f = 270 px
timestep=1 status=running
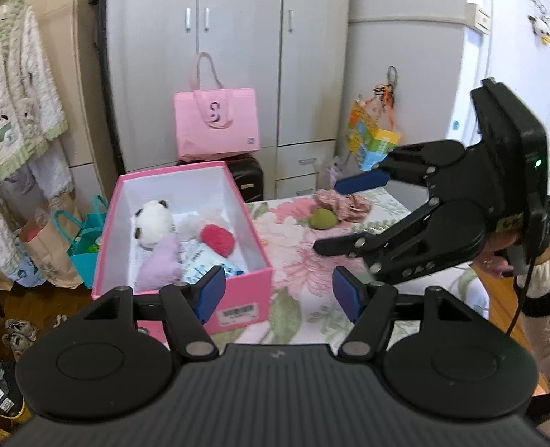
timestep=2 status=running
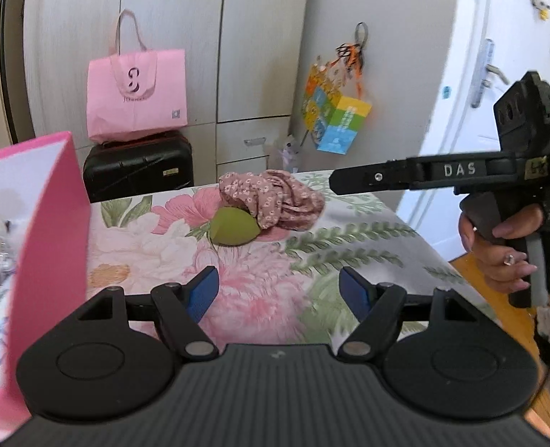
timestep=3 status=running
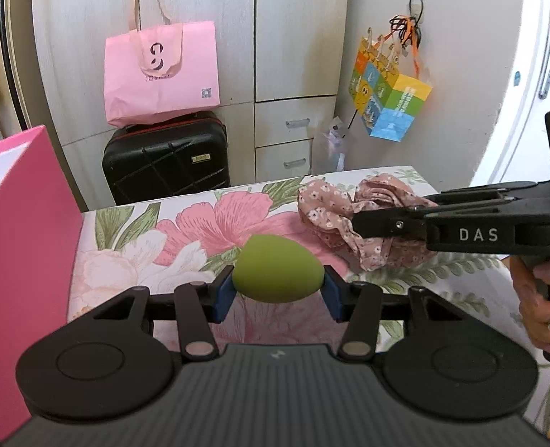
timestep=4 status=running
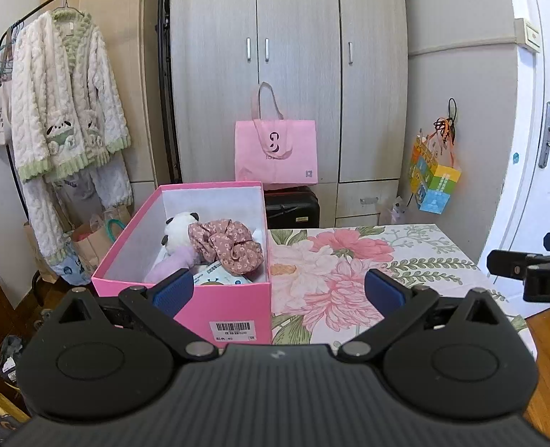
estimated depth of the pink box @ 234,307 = 257 millimeters
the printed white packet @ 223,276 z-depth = 360 millimeters
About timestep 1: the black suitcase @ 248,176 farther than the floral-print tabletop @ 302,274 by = 560 millimeters
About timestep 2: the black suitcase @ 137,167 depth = 665 millimeters
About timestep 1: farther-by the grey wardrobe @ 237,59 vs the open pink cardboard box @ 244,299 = 606 millimeters
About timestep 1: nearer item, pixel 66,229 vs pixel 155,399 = pixel 155,399
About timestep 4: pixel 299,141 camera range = 967 millimeters
